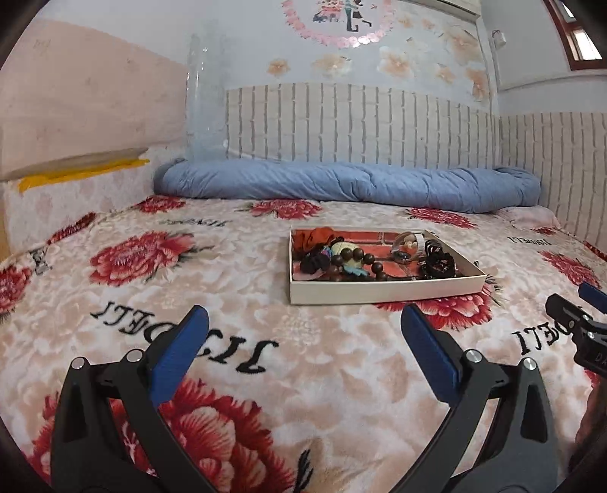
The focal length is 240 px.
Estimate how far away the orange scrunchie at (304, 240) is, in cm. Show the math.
True size ≈ 7.4 cm
Edges: (293, 243), (334, 238)
Size in the image = √((334 − 293)² + (243 − 238)²) = 41 px
Depth = focal length × true size ÷ size in the image = 240 × 7.4 ÷ 41 = 43.3 cm
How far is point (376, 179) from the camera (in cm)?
91.3
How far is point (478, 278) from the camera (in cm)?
30.2
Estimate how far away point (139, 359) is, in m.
0.061
